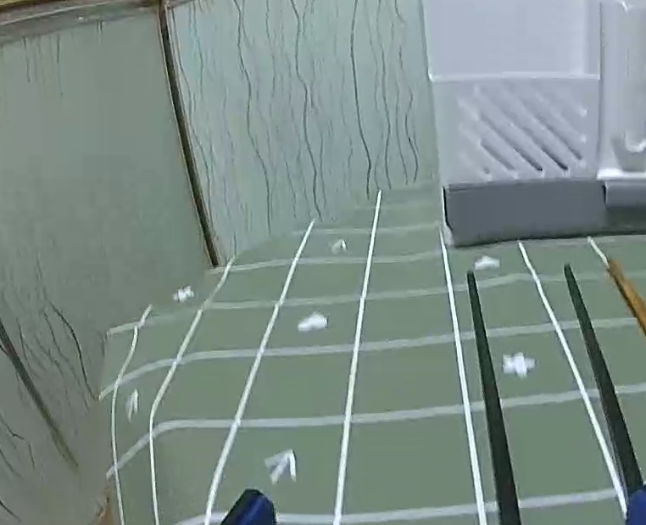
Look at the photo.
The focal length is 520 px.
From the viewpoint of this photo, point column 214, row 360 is 10.2 in away.
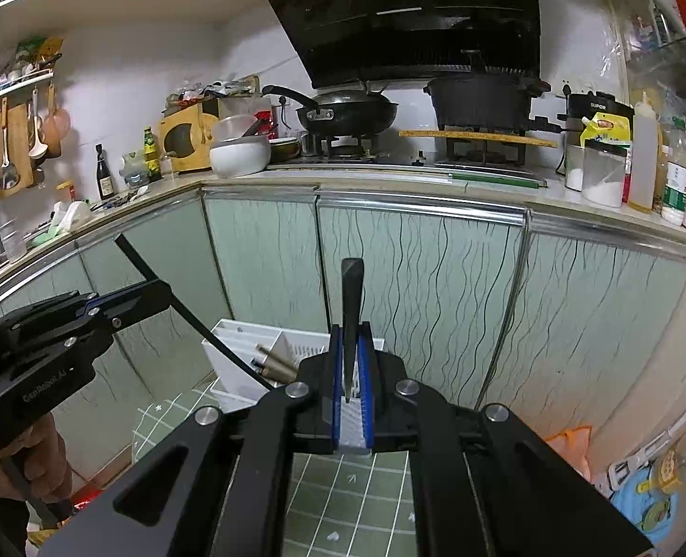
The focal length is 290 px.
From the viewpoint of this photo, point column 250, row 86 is 44.2 in away.
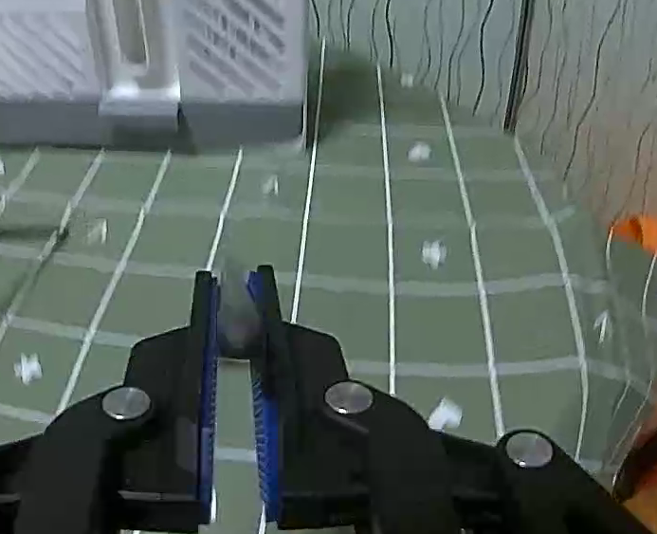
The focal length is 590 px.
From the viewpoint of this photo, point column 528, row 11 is 22.9 in away.
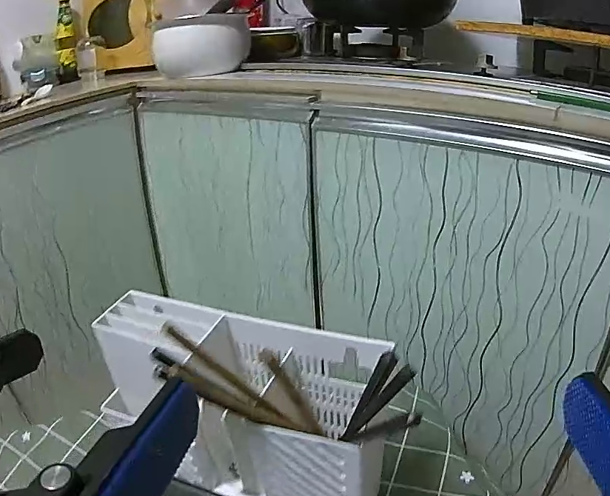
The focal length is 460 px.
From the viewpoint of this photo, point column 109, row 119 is 32.8 in away.
